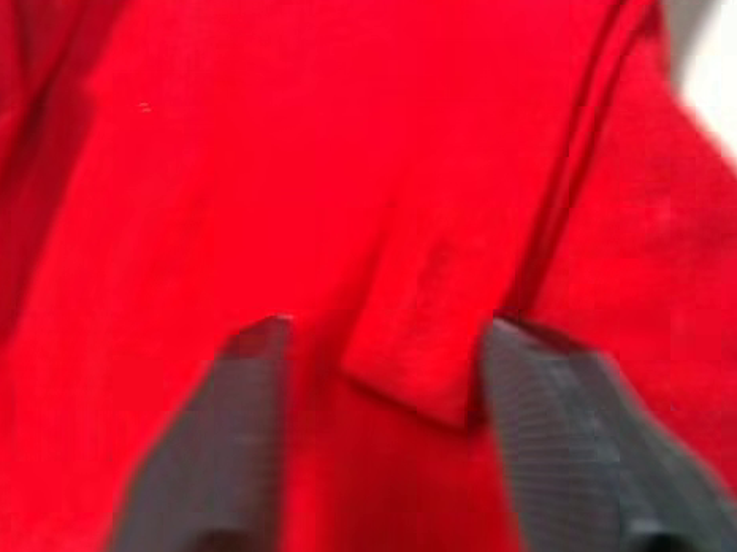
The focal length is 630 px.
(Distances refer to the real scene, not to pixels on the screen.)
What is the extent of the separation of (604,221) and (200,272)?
0.070 m

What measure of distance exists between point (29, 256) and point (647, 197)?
119 mm

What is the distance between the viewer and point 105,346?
118mm

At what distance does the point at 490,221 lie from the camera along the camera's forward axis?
0.100 meters

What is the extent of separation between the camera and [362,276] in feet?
0.355

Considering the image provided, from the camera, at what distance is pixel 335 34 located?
0.115 m

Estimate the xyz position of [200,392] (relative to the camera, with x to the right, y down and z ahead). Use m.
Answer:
(-0.020, 0.014, 0.074)

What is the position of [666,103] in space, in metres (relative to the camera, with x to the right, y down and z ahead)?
(0.046, -0.027, 0.101)

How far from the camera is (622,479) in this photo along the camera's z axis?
0.064m

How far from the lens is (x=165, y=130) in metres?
0.122

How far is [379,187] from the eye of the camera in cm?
11.0

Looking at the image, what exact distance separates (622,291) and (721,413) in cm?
2.2

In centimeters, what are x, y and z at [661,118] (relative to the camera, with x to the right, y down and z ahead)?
(4.5, -2.4, 10.1)

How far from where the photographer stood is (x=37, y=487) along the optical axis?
0.387ft

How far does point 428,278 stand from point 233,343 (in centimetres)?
3.4

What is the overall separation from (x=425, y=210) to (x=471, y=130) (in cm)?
1.5

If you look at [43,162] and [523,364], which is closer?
[523,364]

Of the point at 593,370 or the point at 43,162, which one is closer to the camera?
the point at 593,370

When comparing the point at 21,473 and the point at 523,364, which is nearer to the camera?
the point at 523,364

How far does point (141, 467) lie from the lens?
0.064 meters

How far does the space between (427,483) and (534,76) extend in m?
0.067
